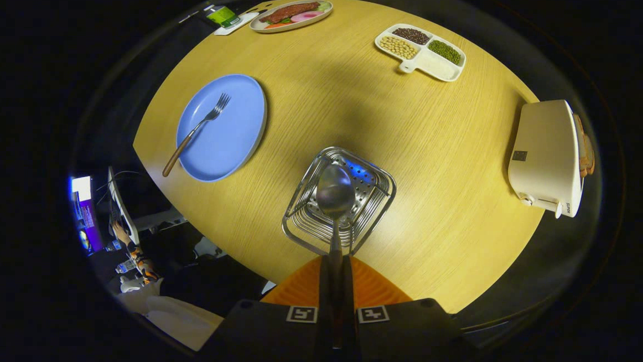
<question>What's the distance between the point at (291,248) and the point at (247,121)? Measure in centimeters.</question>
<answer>24.2cm</answer>
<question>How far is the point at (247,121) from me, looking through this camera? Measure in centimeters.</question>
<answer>26.0cm</answer>
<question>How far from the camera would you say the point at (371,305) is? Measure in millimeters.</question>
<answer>66mm</answer>
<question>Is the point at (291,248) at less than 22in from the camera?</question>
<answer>Yes</answer>
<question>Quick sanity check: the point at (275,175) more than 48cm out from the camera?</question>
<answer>No</answer>
